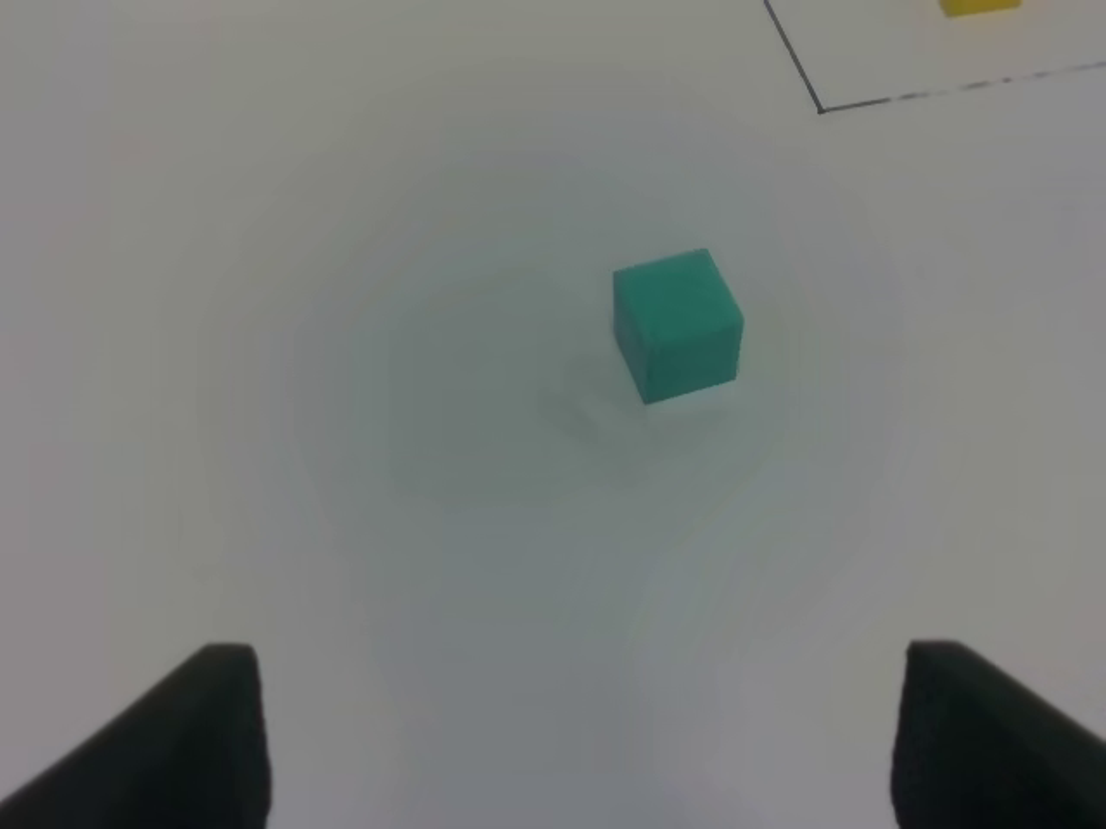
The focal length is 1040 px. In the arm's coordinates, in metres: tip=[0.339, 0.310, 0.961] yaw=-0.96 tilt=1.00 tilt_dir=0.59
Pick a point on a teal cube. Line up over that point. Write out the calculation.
Teal cube: at (678, 315)
Where the gripper would land: below the image
Gap right in the image ≈ 0.047 m
Gap up in the image ≈ 0.208 m
Image right, in the arm's axes = (cos(yaw), sin(yaw)) = (cos(-0.96), sin(-0.96)) = (0.574, -0.819)
Image up, in the arm's axes = (-sin(yaw), cos(yaw)) = (0.819, 0.574)
Move = gap right · image right + gap up · image up = 0.047 · (0.574, -0.819) + 0.208 · (0.819, 0.574) = (0.197, 0.081) m
Goal = tip + move = (0.339, 0.310) + (0.197, 0.081) = (0.536, 0.391) m
Distance to move = √(0.197² + 0.081²) = 0.213 m
Lined up to begin with (within 0.02 m)? 0.213 ≥ 0.02, so no
